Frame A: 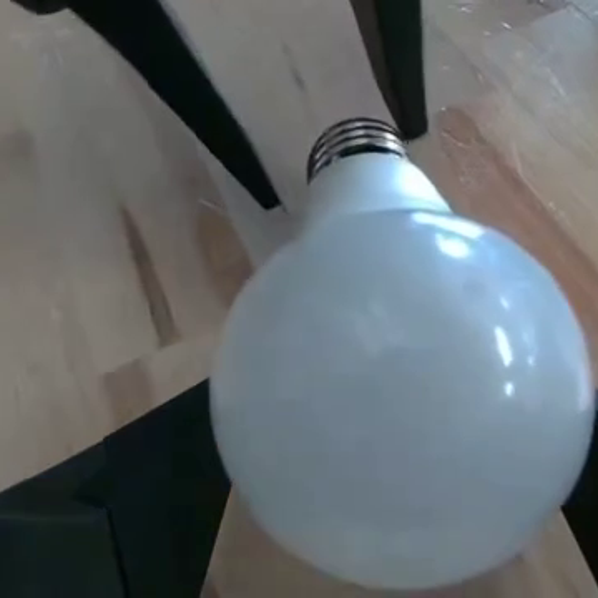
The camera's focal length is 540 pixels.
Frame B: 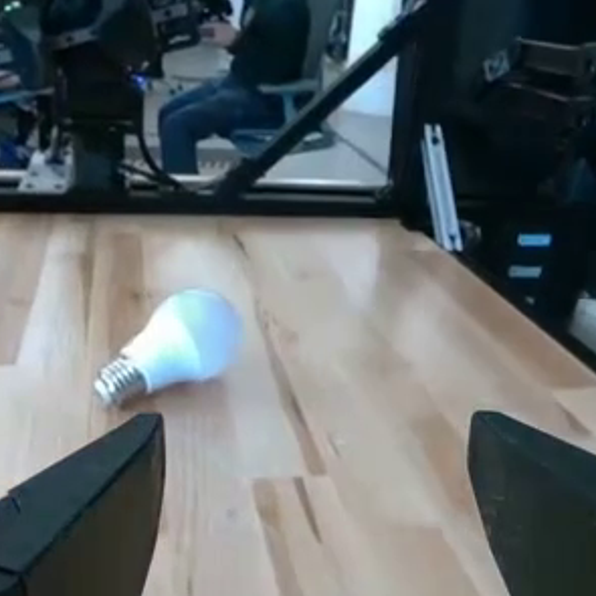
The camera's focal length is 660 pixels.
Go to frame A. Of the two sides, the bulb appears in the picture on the right.
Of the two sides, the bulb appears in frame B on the left.
